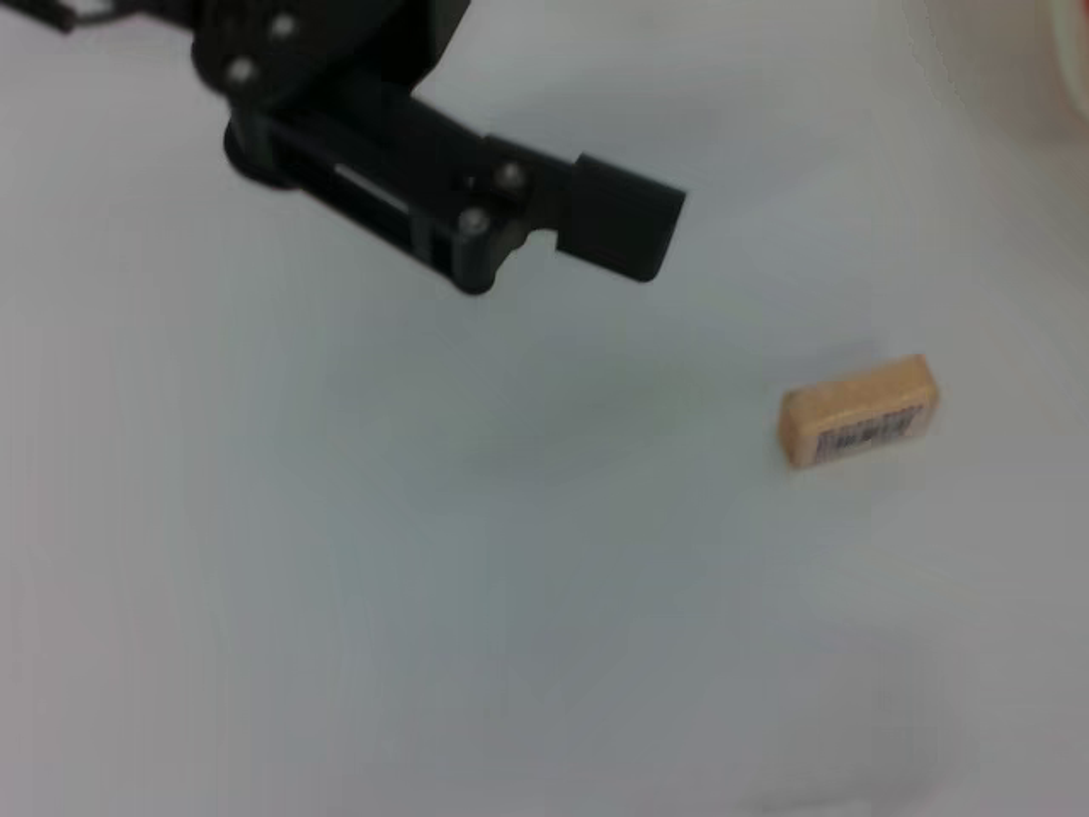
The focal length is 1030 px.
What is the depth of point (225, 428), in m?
0.265
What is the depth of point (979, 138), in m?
0.275
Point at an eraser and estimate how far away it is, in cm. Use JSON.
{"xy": [829, 421], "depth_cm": 22.4}
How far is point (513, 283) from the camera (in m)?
0.273
